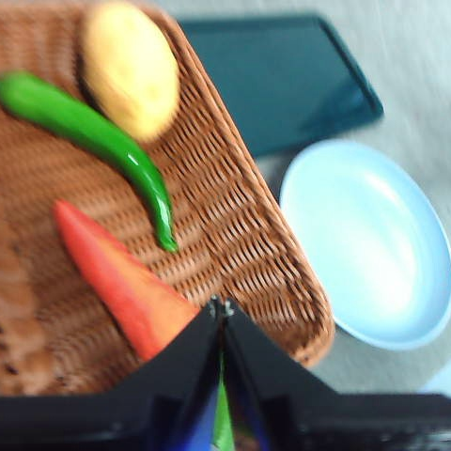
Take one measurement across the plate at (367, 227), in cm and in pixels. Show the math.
True size ≈ 21.6 cm
Edges: (325, 141), (423, 344)
Size in the image = sqrt((423 - 325)^2 + (344 - 141)^2) = 225 px
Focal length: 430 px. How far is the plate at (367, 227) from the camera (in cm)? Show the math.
Depth = focal length * true size / size in the image = 430 * 21.6 / 225 = 41.3 cm
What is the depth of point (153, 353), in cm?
22.5
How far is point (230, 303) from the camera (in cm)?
12.6
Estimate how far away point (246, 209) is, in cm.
30.7
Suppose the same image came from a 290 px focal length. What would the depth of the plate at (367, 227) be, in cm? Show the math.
Depth = focal length * true size / size in the image = 290 * 21.6 / 225 = 27.8 cm
